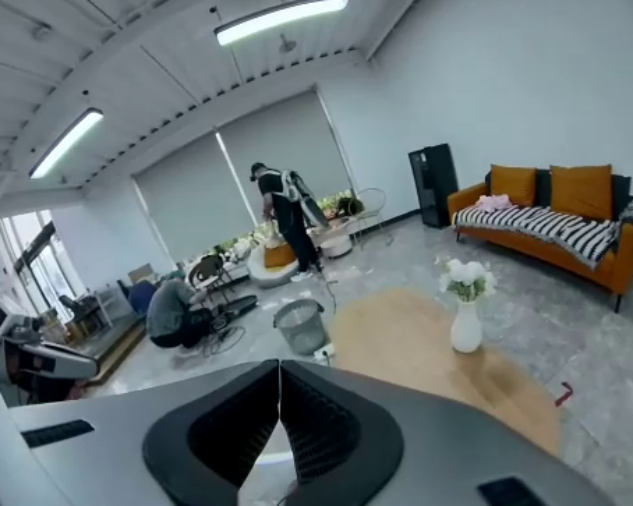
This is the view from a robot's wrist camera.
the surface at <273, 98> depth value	9.6 feet
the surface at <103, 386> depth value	4.6 feet
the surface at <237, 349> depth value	5.6 feet
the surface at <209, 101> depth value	8.3 feet
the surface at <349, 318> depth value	3.3 feet
